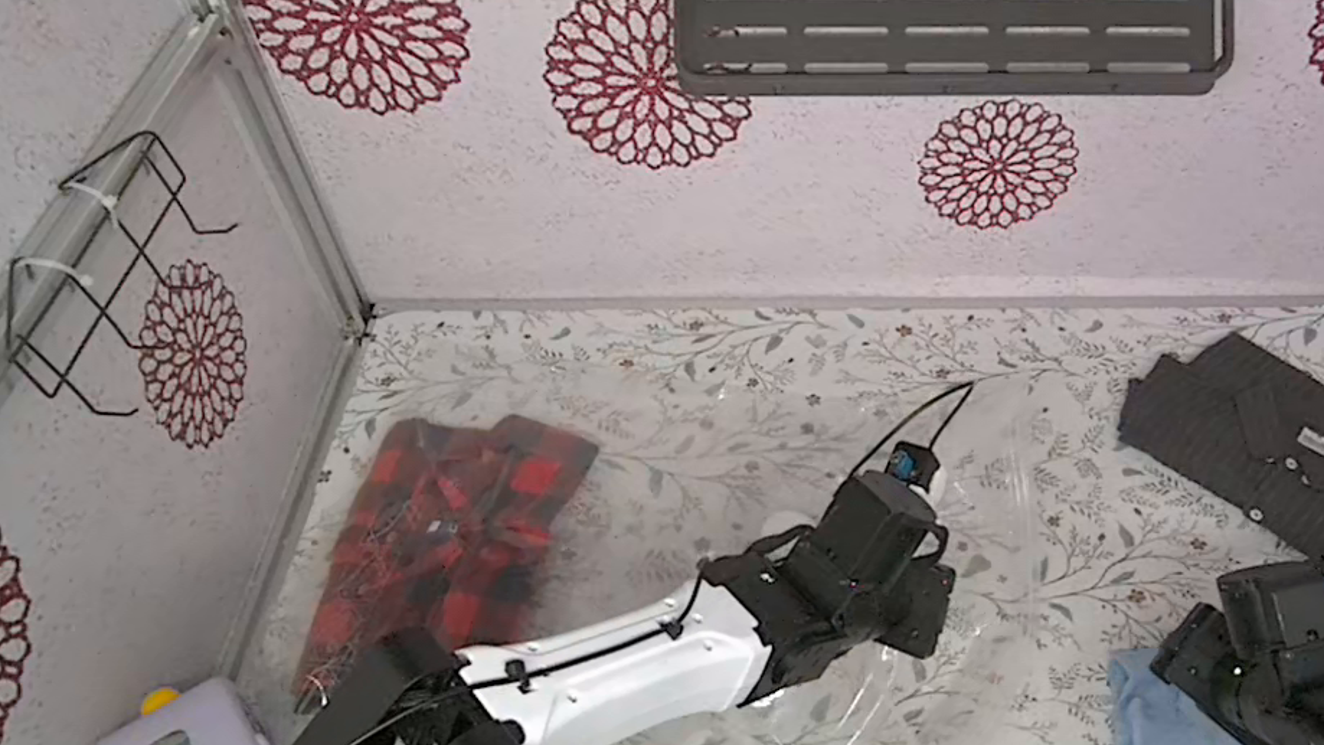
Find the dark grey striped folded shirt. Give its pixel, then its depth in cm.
(1268, 437), 109.3 cm
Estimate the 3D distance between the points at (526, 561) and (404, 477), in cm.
15.9
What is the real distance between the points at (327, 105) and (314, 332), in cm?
27.6
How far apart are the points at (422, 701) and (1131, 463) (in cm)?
78.6
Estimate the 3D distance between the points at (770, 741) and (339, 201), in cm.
73.9
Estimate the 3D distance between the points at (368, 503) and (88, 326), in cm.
30.8
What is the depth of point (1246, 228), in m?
1.21
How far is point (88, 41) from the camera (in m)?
0.83
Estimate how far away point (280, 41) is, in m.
1.01
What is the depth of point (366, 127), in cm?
109.2
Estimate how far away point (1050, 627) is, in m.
0.98
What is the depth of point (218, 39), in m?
0.96
